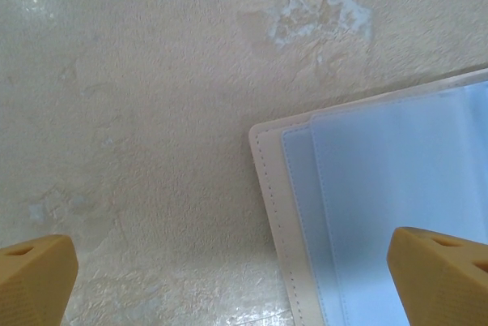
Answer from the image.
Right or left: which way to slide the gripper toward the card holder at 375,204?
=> Right.
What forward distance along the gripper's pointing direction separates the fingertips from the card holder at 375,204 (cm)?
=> 2.9 cm.
